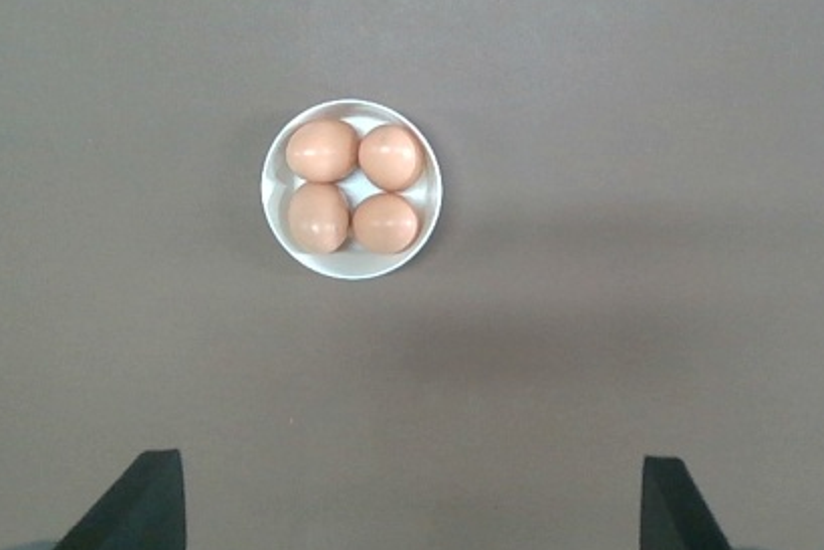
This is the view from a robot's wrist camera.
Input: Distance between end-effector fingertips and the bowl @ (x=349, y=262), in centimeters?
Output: 37.0
